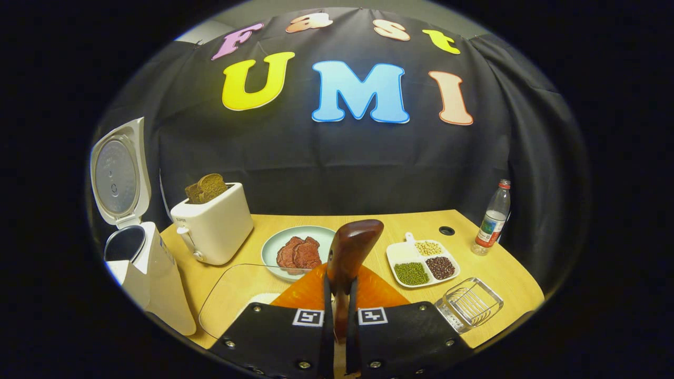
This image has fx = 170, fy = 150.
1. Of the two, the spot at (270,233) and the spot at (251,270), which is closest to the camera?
That would be the spot at (251,270).
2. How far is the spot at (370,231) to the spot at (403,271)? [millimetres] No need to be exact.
300 mm
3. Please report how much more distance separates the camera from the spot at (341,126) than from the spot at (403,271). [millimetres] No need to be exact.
Something like 241 mm.
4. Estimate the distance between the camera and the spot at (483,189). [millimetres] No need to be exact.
544 mm, roughly.
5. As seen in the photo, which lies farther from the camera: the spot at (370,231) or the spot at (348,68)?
That would be the spot at (348,68).
